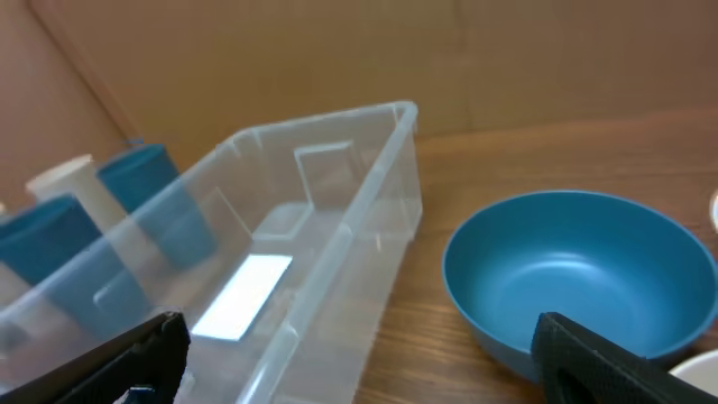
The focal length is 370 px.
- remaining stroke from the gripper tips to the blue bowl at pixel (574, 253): 21 centimeters
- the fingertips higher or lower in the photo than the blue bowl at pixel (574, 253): lower
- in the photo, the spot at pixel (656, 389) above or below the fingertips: below
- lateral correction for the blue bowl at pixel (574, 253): right
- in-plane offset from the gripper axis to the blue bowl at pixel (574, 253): right: 20 centimeters, down: 11 centimeters
